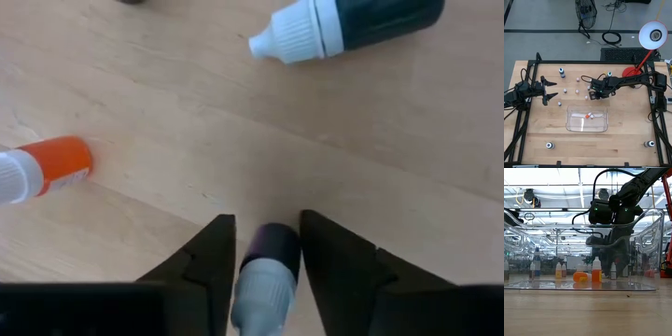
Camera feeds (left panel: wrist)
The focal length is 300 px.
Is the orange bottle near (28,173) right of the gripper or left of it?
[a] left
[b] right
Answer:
a
